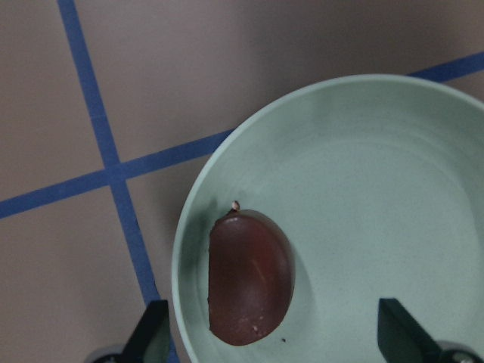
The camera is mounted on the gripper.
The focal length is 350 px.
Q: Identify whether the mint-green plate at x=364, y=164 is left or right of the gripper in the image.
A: Right.
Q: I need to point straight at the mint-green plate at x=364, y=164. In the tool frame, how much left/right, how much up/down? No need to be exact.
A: Right 5 centimeters, up 6 centimeters.
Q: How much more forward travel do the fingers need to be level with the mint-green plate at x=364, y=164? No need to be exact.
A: 4 centimeters.
